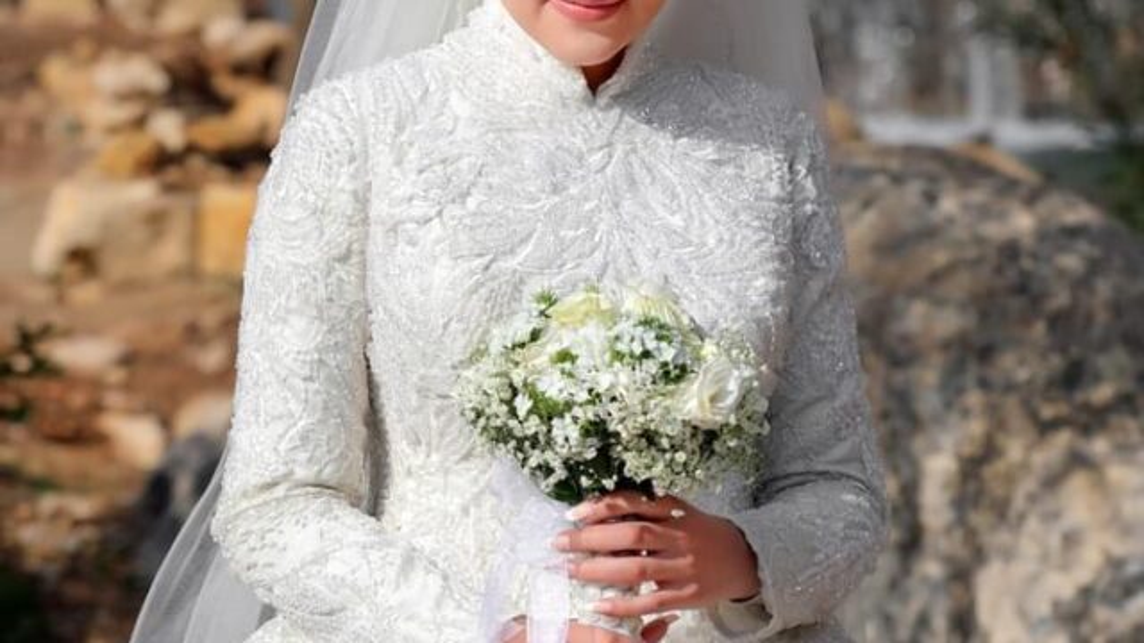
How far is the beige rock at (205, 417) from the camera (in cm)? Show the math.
Opposite edges: (173, 415), (231, 415)
True size ≈ 20.2 cm
Size in the image = 231 - 173 = 58 px
Focal length ≈ 2390 px
Depth = focal length · true size / size in the image = 2390 · 20.2 / 58 = 832.4 cm
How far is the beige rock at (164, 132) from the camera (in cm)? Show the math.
Opposite edges: (168, 107), (168, 152)
True size ≈ 23.3 cm
Size in the image = 152 - 107 = 45 px
Depth = focal length · true size / size in the image = 2390 · 23.3 / 45 = 1237.5 cm
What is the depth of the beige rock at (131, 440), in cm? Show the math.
Opposite edges: (97, 427), (163, 427)
True size ≈ 24.4 cm
Size in the image = 163 - 97 = 66 px
Depth = focal length · true size / size in the image = 2390 · 24.4 / 66 = 883.6 cm
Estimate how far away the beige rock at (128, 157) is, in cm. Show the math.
Opposite edges: (93, 165), (163, 149)
True size ≈ 36.6 cm
Size in the image = √((163 - 93)² + (165 - 149)²) = 72 px
Depth = focal length · true size / size in the image = 2390 · 36.6 / 72 = 1214.9 cm
